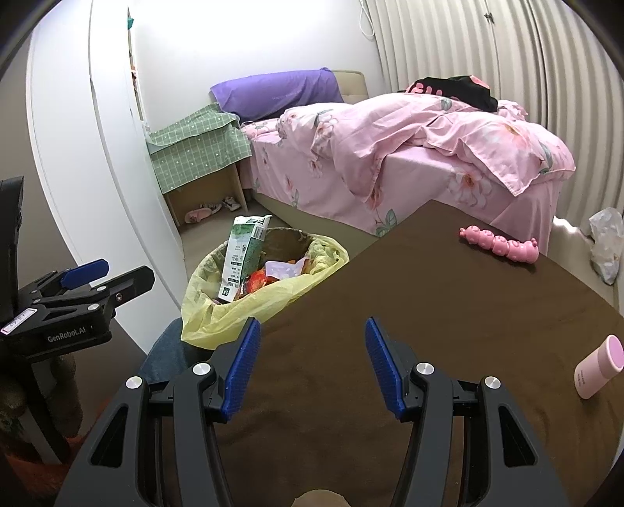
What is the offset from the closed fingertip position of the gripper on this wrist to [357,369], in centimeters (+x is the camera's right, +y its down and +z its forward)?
(4.0, 6.2, 7.4)

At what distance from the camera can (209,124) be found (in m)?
1.322

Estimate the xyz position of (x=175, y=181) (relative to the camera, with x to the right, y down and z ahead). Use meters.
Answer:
(-0.930, -0.551, 1.383)

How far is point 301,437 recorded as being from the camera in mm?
159

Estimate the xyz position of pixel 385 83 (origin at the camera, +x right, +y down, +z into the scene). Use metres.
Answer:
(0.852, -2.091, 2.148)

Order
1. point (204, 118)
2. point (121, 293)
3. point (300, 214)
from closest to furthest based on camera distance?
point (121, 293)
point (300, 214)
point (204, 118)

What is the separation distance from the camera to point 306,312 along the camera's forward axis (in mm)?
262

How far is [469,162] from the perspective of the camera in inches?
15.55

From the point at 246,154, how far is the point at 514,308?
1.558 meters

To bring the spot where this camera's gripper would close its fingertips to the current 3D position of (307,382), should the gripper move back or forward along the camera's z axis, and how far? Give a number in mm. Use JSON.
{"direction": "forward", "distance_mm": 69}

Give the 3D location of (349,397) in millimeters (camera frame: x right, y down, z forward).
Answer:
(32, 117, 184)

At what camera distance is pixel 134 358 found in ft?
1.049

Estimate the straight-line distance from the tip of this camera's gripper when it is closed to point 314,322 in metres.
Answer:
0.124

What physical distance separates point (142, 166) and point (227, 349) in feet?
4.108

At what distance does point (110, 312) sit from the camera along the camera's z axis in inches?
4.09

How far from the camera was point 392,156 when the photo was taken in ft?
1.818

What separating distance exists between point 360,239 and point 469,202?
0.448 m

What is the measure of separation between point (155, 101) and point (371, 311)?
213.5 cm

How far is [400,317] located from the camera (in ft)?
0.792

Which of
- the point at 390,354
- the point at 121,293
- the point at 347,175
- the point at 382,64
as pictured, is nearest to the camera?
the point at 390,354

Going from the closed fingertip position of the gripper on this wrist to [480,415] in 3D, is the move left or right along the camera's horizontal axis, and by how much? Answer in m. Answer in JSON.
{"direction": "right", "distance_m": 0.053}

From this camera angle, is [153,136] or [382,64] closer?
[153,136]

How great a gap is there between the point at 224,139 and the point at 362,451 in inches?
68.08

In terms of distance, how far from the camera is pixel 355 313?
25.3cm

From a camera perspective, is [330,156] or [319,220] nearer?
[330,156]

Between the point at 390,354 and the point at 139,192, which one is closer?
the point at 390,354

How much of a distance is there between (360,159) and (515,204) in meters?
0.396
